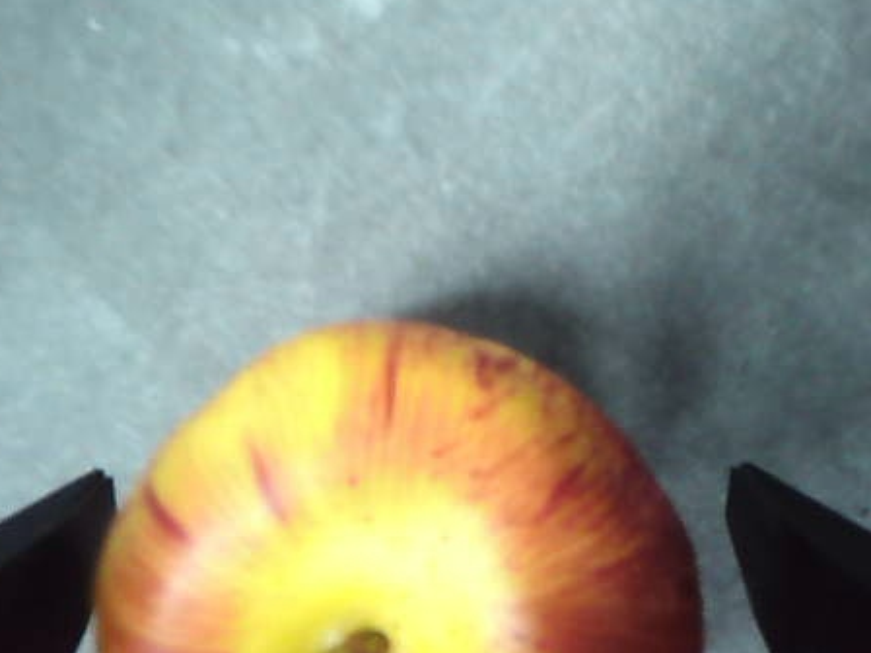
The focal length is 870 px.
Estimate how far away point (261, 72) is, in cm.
15.8
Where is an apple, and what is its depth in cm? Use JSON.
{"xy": [399, 549], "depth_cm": 8.6}
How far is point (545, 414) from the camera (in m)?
0.09
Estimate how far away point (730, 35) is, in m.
0.15
